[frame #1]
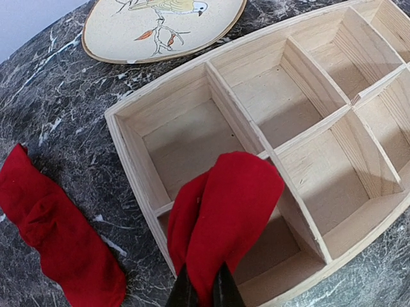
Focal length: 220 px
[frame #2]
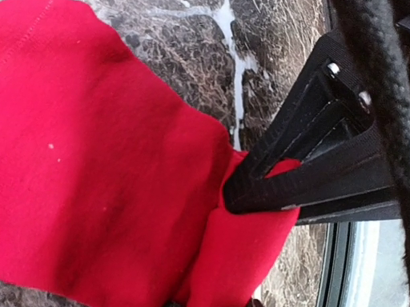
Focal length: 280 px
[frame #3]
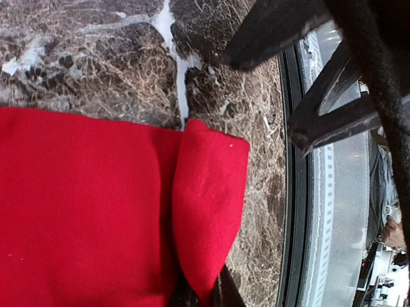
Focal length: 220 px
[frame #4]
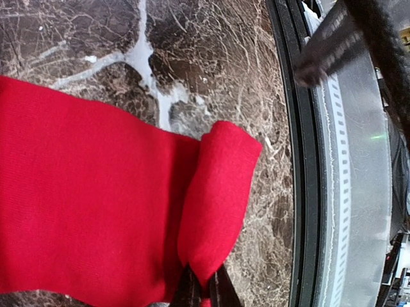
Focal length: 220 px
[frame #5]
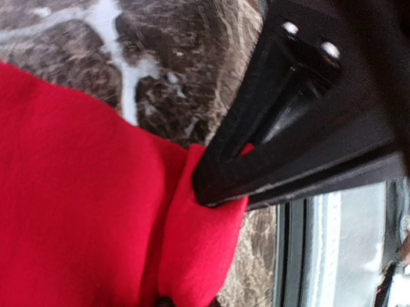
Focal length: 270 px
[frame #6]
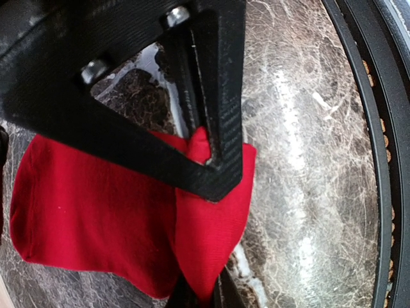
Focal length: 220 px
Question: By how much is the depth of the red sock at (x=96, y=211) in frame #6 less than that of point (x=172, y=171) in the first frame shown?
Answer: 70 millimeters

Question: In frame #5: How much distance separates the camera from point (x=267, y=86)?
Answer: 88 millimeters

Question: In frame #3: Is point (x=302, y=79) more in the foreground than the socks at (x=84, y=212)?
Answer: nope

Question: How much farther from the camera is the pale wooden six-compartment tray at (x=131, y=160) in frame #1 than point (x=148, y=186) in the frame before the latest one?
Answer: 43 millimeters

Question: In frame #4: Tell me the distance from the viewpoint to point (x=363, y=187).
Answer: 249 millimeters

